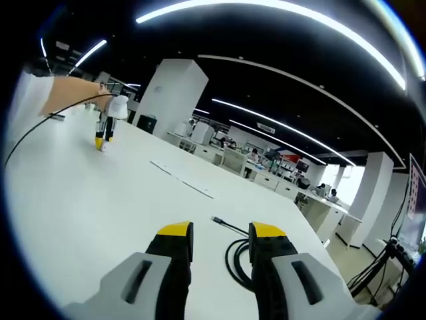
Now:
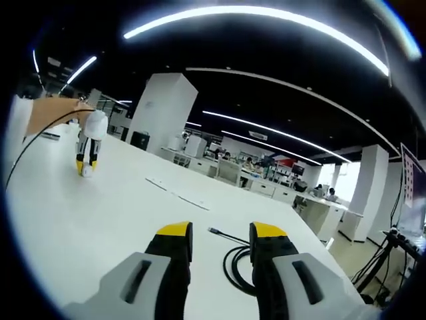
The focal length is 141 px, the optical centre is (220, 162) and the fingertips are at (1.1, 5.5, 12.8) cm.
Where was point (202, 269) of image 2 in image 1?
[204, 262]
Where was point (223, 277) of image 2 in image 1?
[225, 271]
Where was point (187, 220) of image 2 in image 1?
[188, 218]
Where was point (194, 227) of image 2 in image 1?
[195, 224]
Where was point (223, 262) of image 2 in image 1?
[226, 254]
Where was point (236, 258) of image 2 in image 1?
[238, 251]
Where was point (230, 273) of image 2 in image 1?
[232, 266]
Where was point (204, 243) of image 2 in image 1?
[207, 233]
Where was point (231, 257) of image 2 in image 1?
[234, 250]
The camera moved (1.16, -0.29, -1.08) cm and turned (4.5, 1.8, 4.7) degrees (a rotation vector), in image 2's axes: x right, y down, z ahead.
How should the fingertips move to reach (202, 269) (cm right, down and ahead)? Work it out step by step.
Match in image 1: (204, 262)
Lens distortion: too large to triangulate
Depth ≈ 18.3 cm
Right of the camera ≈ -3.1 cm
Down from the camera ≈ 17.6 cm
Offset = (right, down, depth) − fingertips = (-3.1, 17.6, 18.3) − (1.1, 5.5, 12.8) = (-4.2, 12.1, 5.5) cm
Would the fingertips close on that exact spot? no
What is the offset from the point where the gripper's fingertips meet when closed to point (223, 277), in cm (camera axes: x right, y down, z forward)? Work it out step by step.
Match in image 1: (225, 271)
Lens distortion: too large to triangulate
Depth ≈ 17.4 cm
Right of the camera ≈ 0.6 cm
Down from the camera ≈ 18.8 cm
Offset = (right, down, depth) − fingertips = (0.6, 18.8, 17.4) − (1.1, 5.5, 12.8) = (-0.5, 13.3, 4.6) cm
Would the fingertips close on that exact spot? no
